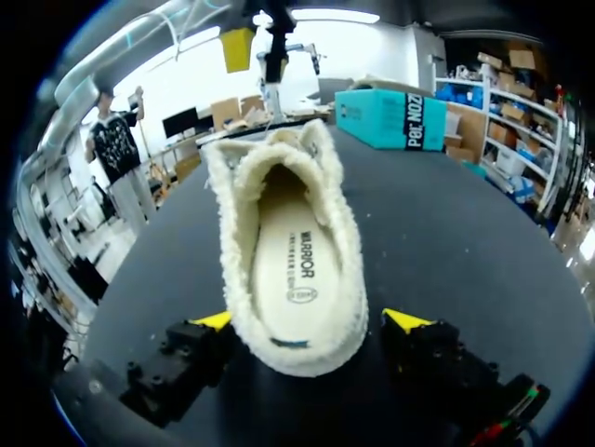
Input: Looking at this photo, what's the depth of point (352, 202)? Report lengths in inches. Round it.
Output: 9
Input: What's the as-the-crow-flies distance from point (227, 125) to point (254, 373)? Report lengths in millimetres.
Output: 1815
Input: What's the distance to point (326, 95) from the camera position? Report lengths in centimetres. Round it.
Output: 257
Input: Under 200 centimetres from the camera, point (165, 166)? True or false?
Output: false
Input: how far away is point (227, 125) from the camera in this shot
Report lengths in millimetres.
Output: 1388
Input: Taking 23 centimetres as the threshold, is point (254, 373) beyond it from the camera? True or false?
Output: false
